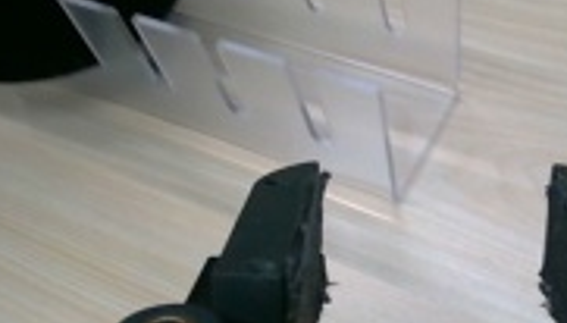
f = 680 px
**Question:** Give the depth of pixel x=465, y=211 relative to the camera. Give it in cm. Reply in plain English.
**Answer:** The depth is 26.1 cm.

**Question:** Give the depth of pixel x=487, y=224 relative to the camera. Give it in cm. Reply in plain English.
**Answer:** The depth is 25.6 cm.

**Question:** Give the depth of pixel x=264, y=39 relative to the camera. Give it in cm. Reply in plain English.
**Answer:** The depth is 34.4 cm.

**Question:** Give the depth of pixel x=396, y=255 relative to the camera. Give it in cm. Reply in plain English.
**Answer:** The depth is 25.7 cm.

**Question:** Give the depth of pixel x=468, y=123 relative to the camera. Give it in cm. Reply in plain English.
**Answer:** The depth is 28.6 cm.

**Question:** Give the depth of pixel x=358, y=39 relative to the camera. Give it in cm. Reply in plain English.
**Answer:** The depth is 31.9 cm.

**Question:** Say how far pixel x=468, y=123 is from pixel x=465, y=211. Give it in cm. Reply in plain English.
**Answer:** ~4.4 cm

